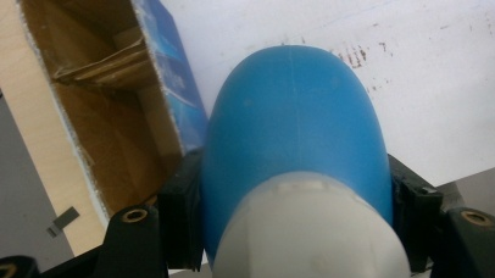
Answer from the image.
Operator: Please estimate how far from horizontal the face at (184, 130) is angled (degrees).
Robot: approx. 90°
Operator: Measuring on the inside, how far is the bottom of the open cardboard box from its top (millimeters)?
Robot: approx. 163 millimeters
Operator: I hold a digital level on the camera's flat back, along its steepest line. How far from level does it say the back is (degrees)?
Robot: approx. 6°
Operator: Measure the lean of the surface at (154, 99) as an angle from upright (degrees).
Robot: approx. 85°
